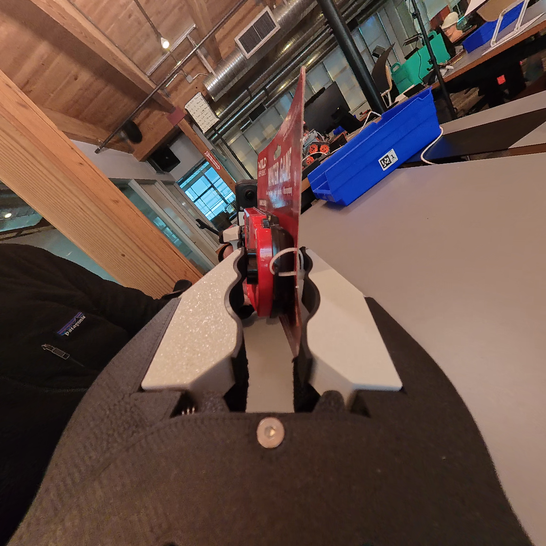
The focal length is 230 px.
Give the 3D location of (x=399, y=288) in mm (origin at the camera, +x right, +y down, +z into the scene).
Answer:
(139, 17, 256)

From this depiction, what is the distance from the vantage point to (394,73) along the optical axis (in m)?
2.500

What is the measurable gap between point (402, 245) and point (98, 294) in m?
0.503

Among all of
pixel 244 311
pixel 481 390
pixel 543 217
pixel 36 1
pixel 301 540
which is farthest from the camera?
pixel 36 1

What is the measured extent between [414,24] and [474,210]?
734.4 cm

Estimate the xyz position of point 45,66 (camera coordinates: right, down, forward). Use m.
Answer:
(-2.598, -2.362, 2.646)

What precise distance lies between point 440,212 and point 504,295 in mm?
176

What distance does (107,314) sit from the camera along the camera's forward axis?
41.0 cm

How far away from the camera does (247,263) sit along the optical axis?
136 millimetres

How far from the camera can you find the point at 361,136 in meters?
0.711

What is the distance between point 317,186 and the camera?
2.447ft

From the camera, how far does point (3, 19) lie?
6.820 ft

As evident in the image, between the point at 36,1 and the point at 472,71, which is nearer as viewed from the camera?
the point at 472,71

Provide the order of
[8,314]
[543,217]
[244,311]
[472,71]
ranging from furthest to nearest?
[472,71]
[244,311]
[8,314]
[543,217]

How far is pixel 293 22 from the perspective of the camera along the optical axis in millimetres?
3869

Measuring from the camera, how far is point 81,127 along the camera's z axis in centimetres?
356.2

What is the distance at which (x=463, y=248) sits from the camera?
0.241 m

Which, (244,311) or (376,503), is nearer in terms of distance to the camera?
(376,503)

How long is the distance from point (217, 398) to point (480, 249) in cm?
27.8

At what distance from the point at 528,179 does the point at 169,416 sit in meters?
0.390

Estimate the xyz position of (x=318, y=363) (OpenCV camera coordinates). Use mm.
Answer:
(14, 27, 69)

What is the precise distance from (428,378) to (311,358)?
0.106ft

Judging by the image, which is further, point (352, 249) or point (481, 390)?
point (352, 249)
